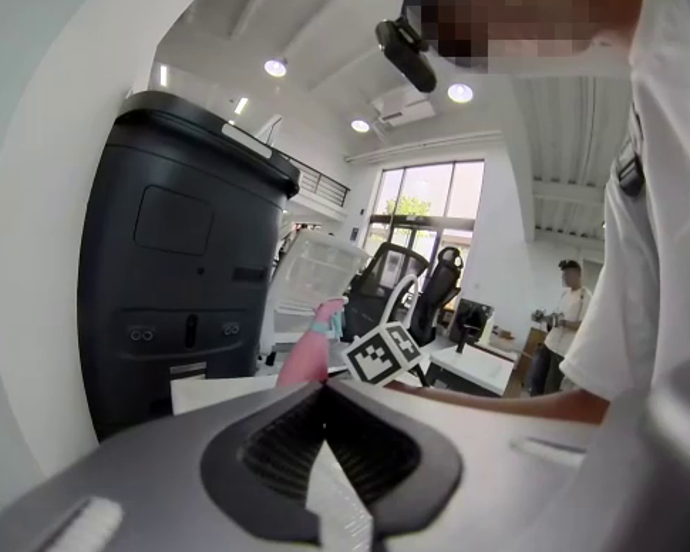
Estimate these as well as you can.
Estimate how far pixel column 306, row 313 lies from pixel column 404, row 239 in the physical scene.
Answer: Around 5.02 m
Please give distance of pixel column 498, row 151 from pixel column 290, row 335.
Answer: Around 5.64 m
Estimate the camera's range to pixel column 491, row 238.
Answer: Around 4.02 m
